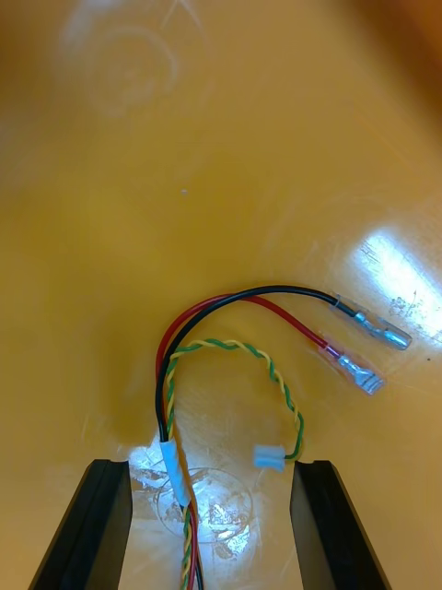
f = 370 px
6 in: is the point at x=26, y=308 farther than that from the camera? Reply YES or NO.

NO

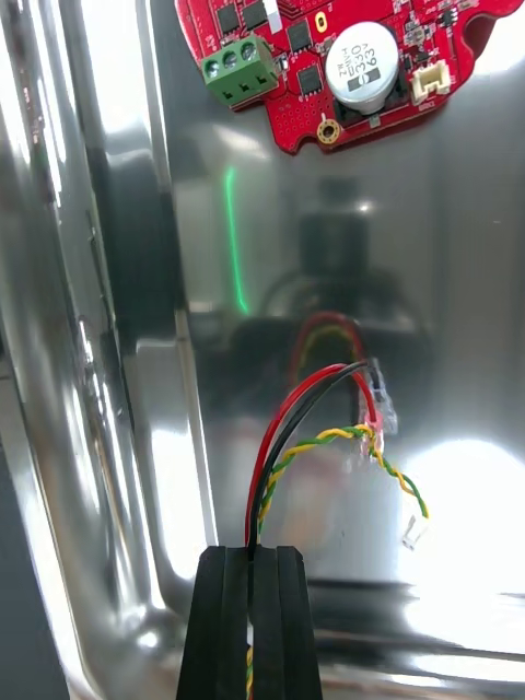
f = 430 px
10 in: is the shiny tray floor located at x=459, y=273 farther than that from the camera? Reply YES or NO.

NO

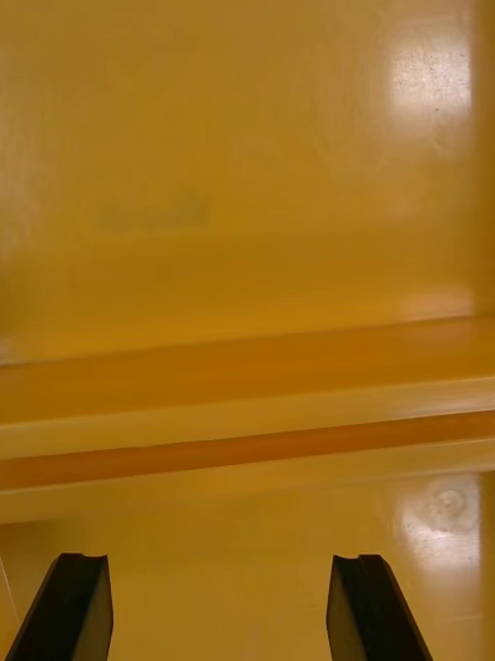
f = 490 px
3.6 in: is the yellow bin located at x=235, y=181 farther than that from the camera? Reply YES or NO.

YES

